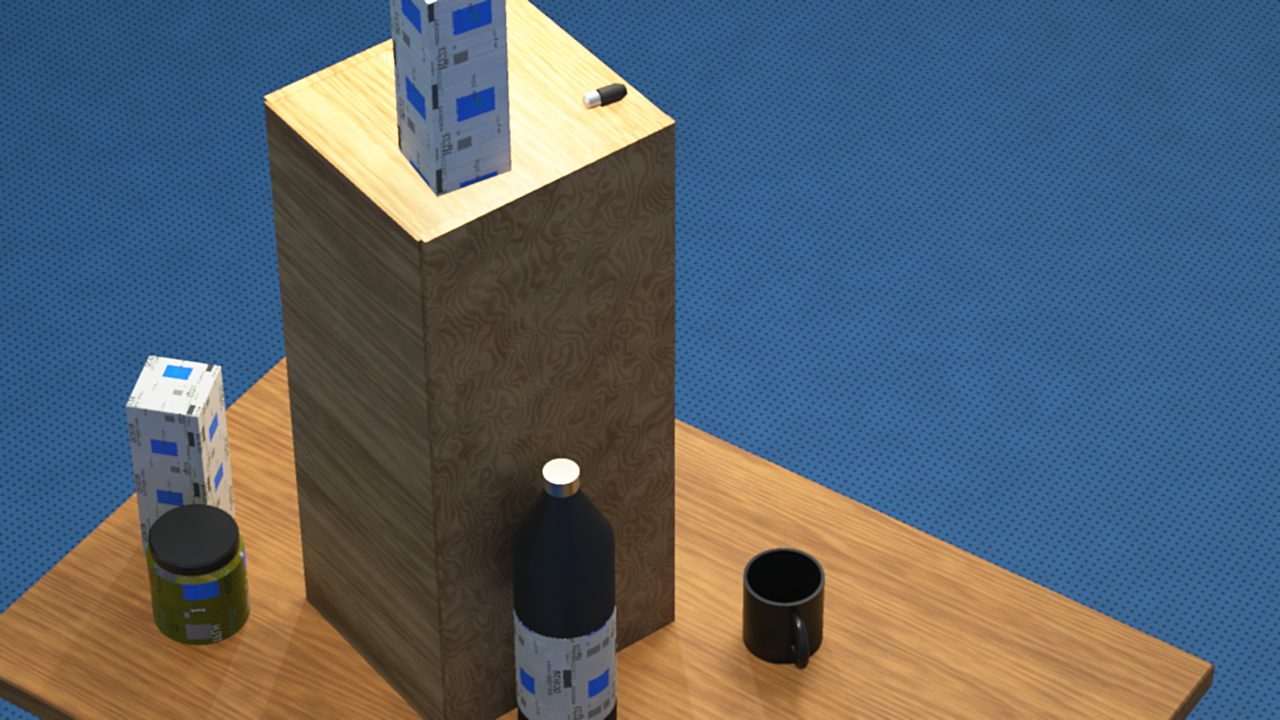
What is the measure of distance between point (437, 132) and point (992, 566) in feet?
2.69

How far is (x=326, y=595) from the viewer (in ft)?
12.26

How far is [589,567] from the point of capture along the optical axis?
3482mm

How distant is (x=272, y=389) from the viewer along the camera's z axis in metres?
3.99

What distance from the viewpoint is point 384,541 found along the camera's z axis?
3574mm

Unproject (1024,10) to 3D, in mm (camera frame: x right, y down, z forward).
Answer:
(506, -460, 5458)

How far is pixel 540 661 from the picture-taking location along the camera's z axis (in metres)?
3.56

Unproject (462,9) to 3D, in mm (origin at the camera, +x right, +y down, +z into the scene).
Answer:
(-137, -270, 3193)

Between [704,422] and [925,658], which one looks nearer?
[925,658]

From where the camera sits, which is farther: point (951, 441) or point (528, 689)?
point (951, 441)

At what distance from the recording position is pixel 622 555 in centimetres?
365.5

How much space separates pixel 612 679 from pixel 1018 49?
1.99 meters

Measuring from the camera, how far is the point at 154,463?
147.33 inches

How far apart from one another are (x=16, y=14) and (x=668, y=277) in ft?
7.19

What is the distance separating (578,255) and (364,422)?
256mm

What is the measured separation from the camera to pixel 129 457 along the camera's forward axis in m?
4.83

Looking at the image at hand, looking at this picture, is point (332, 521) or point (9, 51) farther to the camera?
point (9, 51)
